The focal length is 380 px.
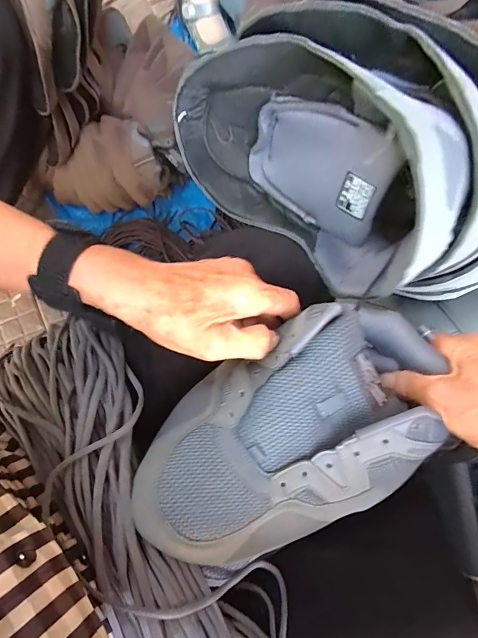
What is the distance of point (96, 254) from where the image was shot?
0.249 metres

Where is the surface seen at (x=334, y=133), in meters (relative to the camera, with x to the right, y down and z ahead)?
(0.071, -0.136, 0.305)

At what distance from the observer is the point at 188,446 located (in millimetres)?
247

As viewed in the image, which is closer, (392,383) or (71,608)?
(71,608)

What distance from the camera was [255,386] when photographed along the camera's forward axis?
24.7cm

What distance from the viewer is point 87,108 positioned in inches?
27.62

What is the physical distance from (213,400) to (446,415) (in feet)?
0.500

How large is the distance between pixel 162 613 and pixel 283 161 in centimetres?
35.9

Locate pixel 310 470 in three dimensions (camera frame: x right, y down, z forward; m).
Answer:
(0.047, 0.101, 0.242)

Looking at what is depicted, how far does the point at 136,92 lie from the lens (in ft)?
2.457

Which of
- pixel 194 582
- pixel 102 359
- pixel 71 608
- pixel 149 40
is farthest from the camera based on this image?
pixel 149 40

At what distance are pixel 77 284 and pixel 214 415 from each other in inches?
4.91

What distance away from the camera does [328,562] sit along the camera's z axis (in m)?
0.276

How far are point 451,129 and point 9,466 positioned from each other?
38.0 cm

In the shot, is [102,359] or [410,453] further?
[102,359]

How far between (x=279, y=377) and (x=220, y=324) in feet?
0.171

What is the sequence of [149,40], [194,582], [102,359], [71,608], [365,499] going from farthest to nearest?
1. [149,40]
2. [102,359]
3. [365,499]
4. [194,582]
5. [71,608]

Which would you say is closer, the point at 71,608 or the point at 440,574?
the point at 71,608

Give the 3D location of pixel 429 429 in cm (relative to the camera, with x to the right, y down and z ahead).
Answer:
(12.1, 7.2, 23.9)

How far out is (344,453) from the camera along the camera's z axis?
238mm

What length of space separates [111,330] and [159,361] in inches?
1.99

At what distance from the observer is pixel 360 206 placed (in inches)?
12.22

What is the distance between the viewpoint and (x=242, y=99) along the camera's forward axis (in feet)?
1.090
